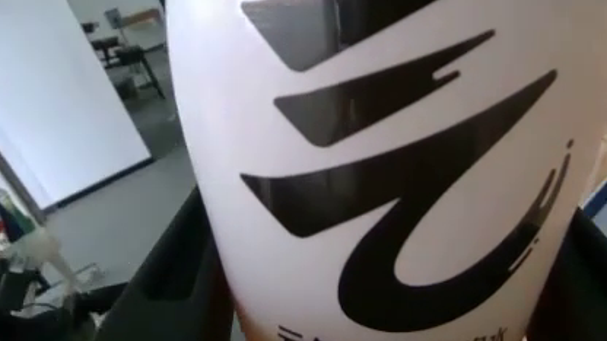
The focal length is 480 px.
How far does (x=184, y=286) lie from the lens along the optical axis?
8.6 cm

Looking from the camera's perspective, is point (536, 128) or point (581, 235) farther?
point (581, 235)

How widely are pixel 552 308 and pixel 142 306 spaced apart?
72mm

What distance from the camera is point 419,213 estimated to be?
0.063 m

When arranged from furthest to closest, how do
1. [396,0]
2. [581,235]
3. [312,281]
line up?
[581,235] → [312,281] → [396,0]

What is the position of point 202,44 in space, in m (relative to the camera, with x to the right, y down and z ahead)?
(-0.013, -0.016, 0.061)

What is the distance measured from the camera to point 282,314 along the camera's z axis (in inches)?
3.08

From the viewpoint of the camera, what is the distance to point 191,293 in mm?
83

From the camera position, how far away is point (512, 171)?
0.201 ft

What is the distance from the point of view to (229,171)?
68 millimetres

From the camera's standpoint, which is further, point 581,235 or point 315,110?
point 581,235

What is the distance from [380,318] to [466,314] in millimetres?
14

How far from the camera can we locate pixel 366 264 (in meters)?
0.068

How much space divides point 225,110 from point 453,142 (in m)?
0.029

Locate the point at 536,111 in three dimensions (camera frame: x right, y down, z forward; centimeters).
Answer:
(2.9, -0.7, 5.8)

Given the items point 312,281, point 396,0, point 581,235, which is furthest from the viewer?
point 581,235

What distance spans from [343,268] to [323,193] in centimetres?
1.3

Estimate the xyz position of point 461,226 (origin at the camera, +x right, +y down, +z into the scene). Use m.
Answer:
(0.022, 0.008, 0.064)

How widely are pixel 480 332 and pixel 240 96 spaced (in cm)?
5.4

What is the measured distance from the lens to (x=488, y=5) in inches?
2.04

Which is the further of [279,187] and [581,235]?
[581,235]

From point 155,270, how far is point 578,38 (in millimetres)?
75

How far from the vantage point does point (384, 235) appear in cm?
6.5
